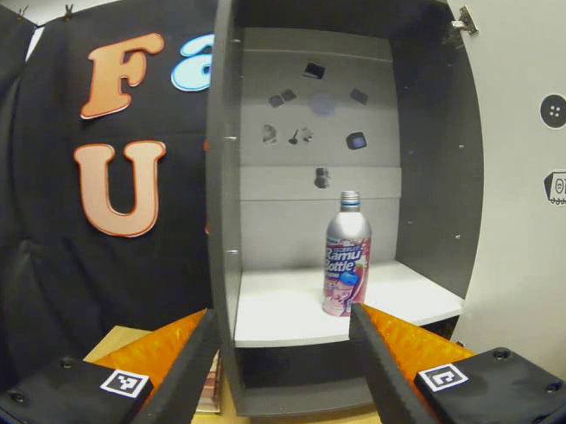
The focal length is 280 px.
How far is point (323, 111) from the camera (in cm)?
58.9
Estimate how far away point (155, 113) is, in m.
0.729
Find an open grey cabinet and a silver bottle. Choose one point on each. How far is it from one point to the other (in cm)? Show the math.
Open grey cabinet: pixel (224, 218), depth ≈ 29.2 cm
Silver bottle: pixel (346, 253), depth ≈ 35.4 cm
Offset across the image ≈ 15.8 cm
Depth offset = 35.4 - 29.2 = 6.2 cm
Straight-line distance = √(offset across the image² + depth offset²) = √(15.8² + 6.2²) = 17.0 cm
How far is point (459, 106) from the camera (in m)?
0.379
